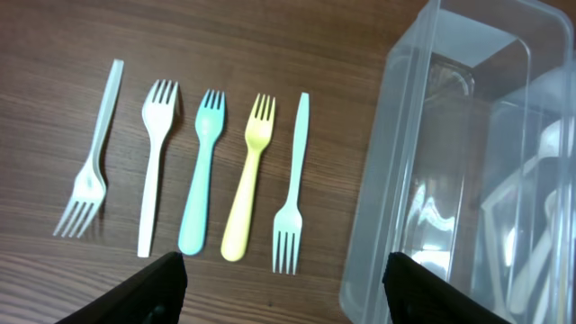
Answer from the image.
**Compared to the pale white fork near <88, 192>, is the yellow fork near <261, 121> more to the left or to the right in this photo? Return JSON.**
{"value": "right"}

**Which vertical direction in the frame gets the yellow fork near <261, 121> over to the pale white fork near <88, 192>? Return JSON.**
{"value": "down"}

